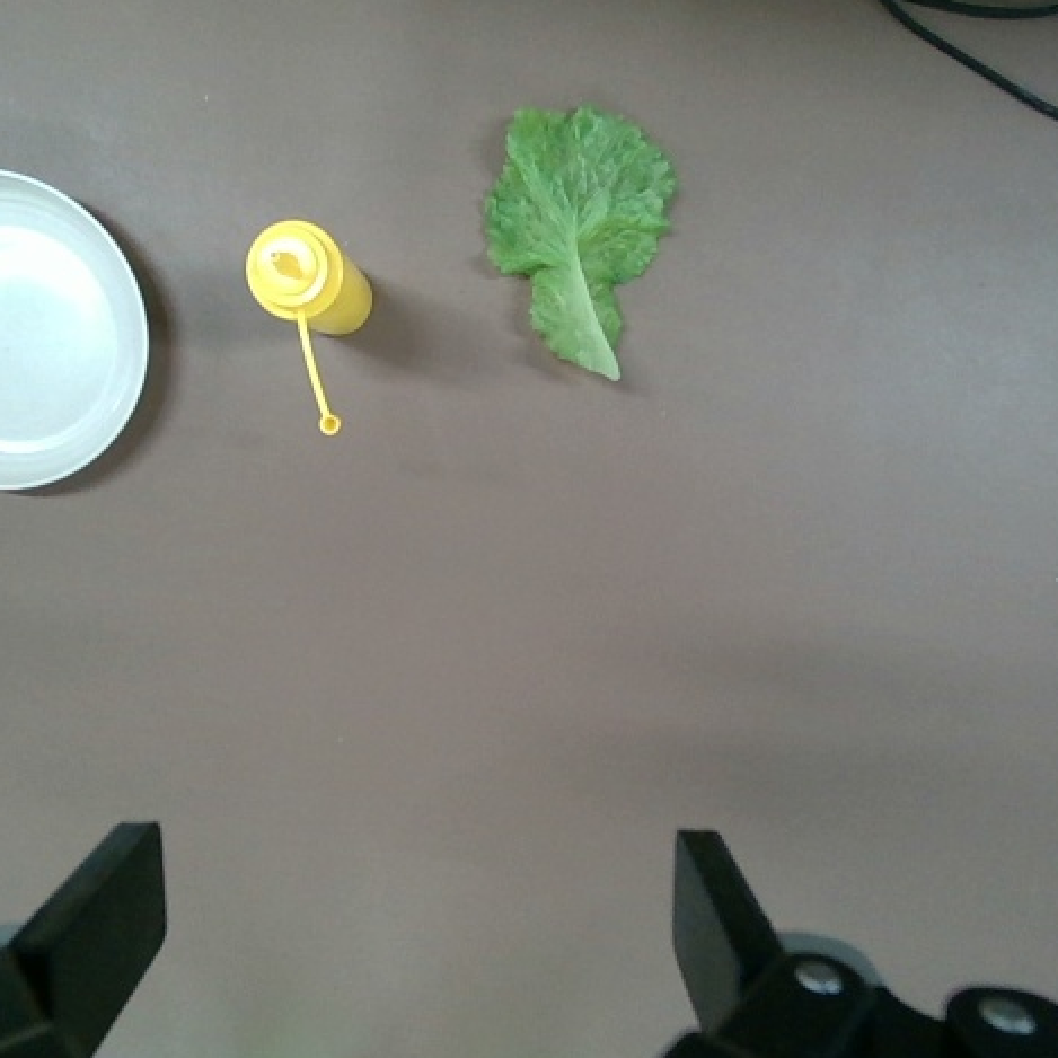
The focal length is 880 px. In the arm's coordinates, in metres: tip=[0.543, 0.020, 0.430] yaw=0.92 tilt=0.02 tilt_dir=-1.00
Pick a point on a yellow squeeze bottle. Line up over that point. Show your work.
Yellow squeeze bottle: pixel (305, 280)
Where the gripper would land: (466, 533)
Gap right in the image ≈ -0.073 m
Gap up in the image ≈ 0.144 m
Image right, in the arm's axes = (cos(yaw), sin(yaw)) = (cos(0.92), sin(0.92)) = (0.606, 0.796)
Image up, in the arm's axes = (-sin(yaw), cos(yaw)) = (-0.796, 0.606)
Move = gap right × image right + gap up × image up = -0.073 × (0.606, 0.796) + 0.144 × (-0.796, 0.606) = (-0.159, 0.029) m
Goal = tip + move = (0.543, 0.020) + (-0.159, 0.029) = (0.384, 0.049) m
Length of the move = √((-0.159)² + 0.029²) = 0.162 m
Lined up before moving (within 0.02 m)? 0.162 ≥ 0.02, so no
